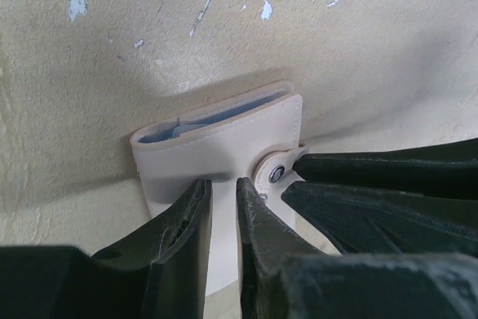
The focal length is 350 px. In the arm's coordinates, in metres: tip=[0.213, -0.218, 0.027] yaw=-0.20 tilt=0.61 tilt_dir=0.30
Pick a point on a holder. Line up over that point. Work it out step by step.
Holder: at (233, 135)
Where the gripper would land: (217, 179)
Gap right in the image ≈ 0.007 m
Gap up in the image ≈ 0.020 m
Image right, in the arm's axes = (cos(yaw), sin(yaw)) = (cos(-0.20), sin(-0.20)) = (0.980, -0.199)
Image up, in the arm's axes = (-sin(yaw), cos(yaw)) = (0.199, 0.980)
Move = gap right × image right + gap up × image up = 0.007 × (0.980, -0.199) + 0.020 × (0.199, 0.980) = (0.011, 0.018) m
Target = tip + move = (0.213, -0.218) + (0.011, 0.018) = (0.224, -0.200) m
Distance to move = √(0.011² + 0.018²) = 0.021 m
Lined up before moving (within 0.02 m)? 0.021 ≥ 0.02, so no
